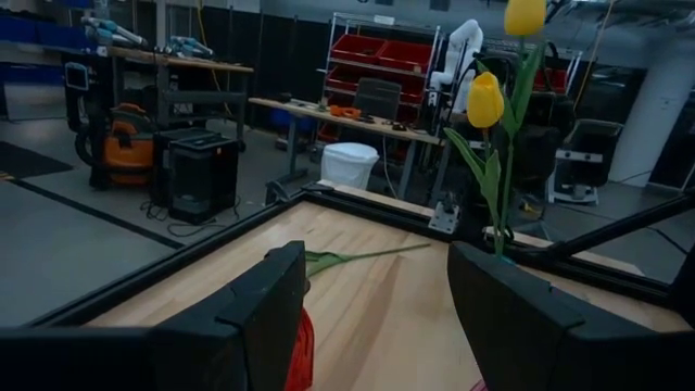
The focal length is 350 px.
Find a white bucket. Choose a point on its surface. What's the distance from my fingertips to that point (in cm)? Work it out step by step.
Where the fingertips would meet: at (382, 260), depth ≈ 11.0 cm
White bucket: at (349, 159), depth ≈ 236.1 cm
Forward = object depth − fingertip depth = 236.1 − 11.0 = 225.1 cm
Right of the fingertips ≈ -1.5 cm
Down from the fingertips ≈ -28.4 cm
Straight-line distance = √(forward² + right² + down²) = √(225.1² + (-1.5)² + (-28.4)²) = 226.9 cm
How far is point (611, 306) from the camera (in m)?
0.570
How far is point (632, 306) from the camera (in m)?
0.582
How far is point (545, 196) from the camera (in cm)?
266.2
